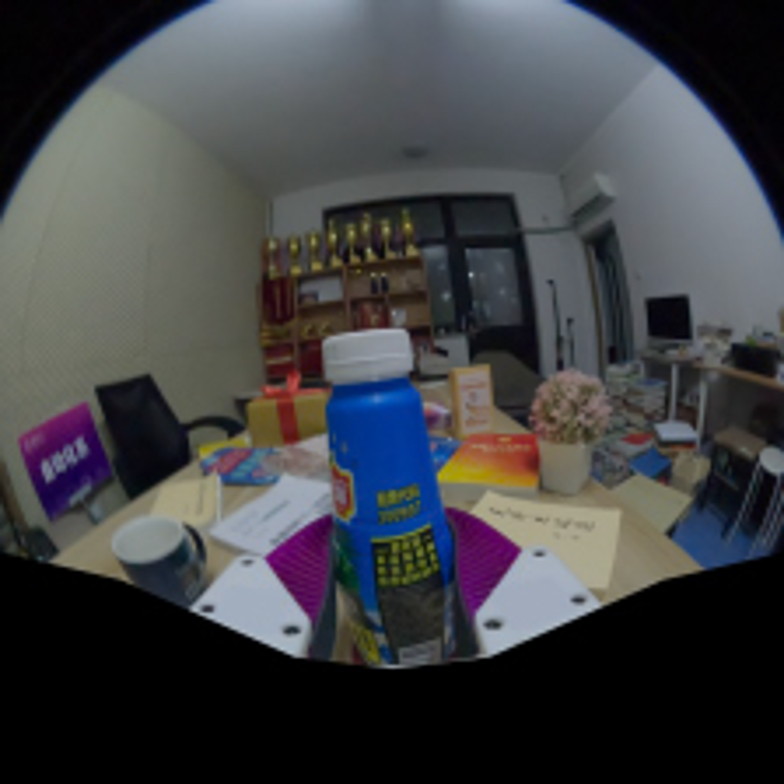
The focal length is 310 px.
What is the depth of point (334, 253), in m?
2.949
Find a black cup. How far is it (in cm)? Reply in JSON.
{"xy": [155, 544], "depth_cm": 16.9}
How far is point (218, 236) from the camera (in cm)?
216.7
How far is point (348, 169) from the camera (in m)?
2.755
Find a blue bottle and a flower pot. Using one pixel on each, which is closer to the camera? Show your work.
Blue bottle: at (393, 544), depth ~ 9.8 cm
Flower pot: at (565, 470), depth ~ 35.5 cm
Comparison: 9.8 < 35.5
Answer: blue bottle
